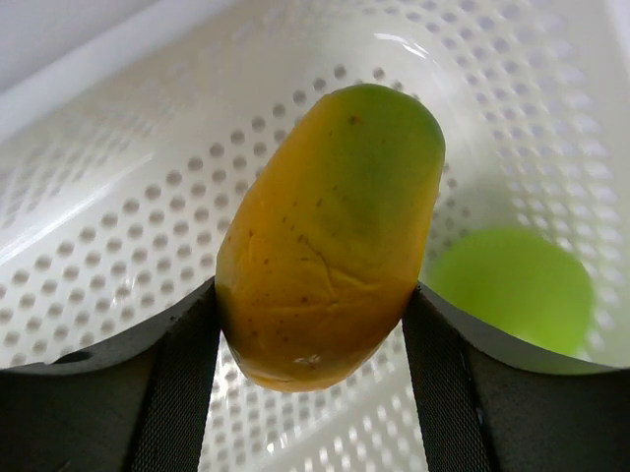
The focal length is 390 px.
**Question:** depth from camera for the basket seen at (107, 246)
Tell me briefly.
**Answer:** Somewhere near 18.1 cm.

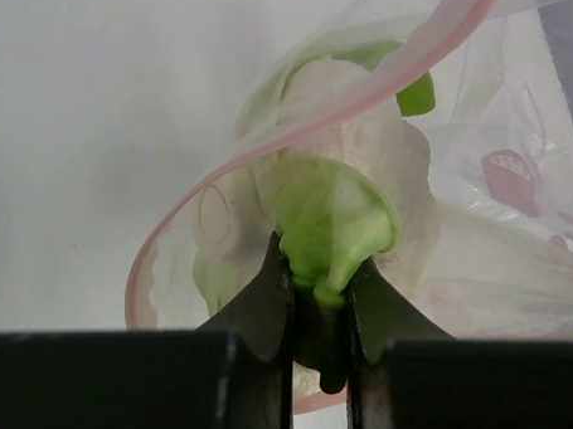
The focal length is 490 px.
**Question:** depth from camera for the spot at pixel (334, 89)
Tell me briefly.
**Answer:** Somewhere near 13.3 cm.

